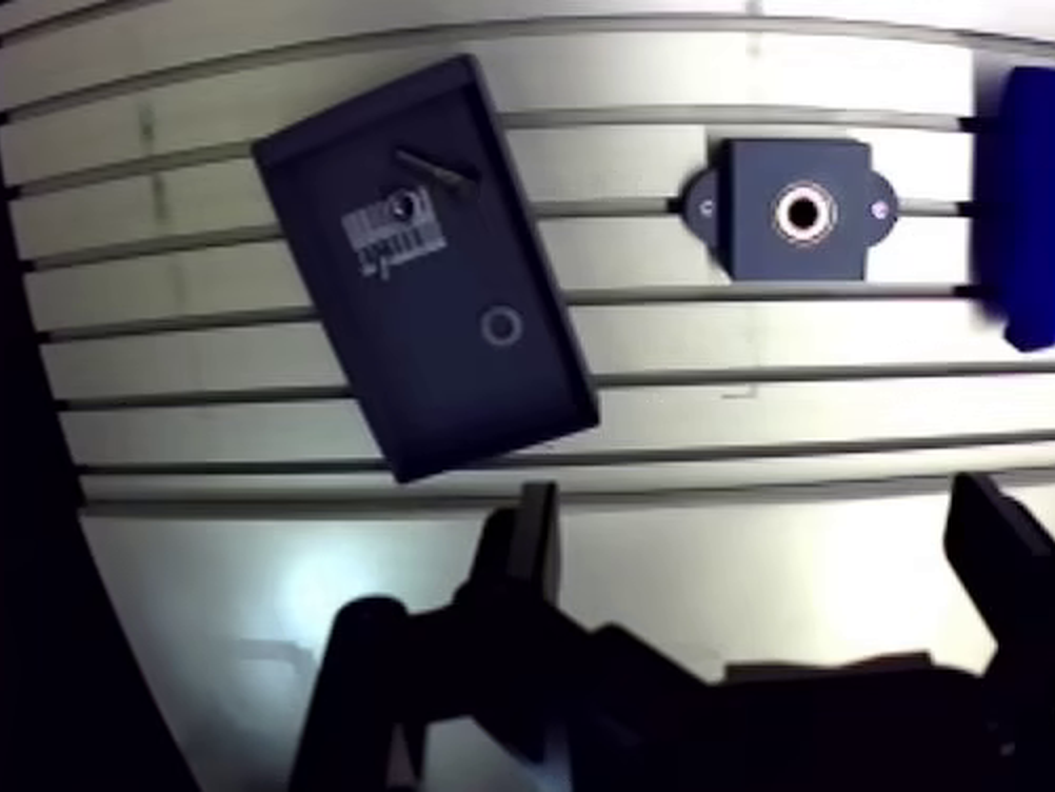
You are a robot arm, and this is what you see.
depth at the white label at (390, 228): 41.9 cm
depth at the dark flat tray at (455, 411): 46.6 cm
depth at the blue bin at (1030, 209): 39.8 cm
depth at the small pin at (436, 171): 39.7 cm
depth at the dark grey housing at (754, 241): 40.9 cm
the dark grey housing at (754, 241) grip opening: 7.5 cm
